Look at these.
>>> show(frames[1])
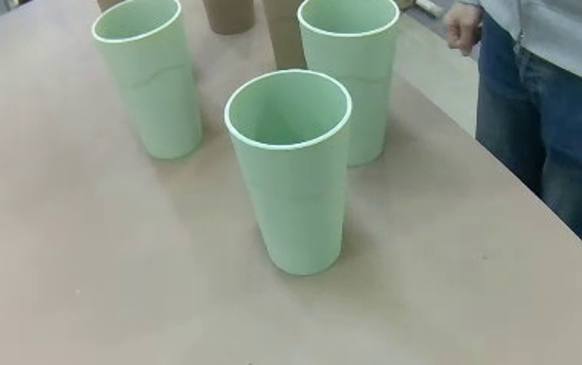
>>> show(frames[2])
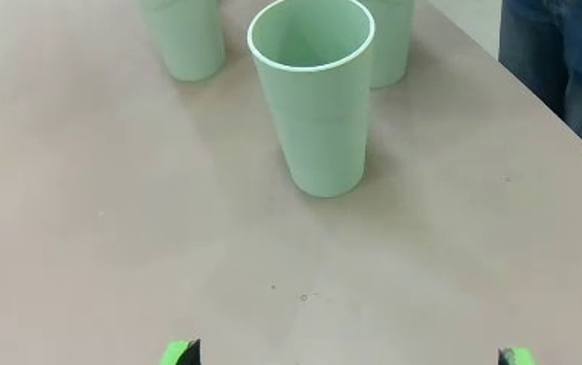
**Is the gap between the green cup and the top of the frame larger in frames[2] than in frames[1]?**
no

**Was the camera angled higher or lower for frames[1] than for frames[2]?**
higher

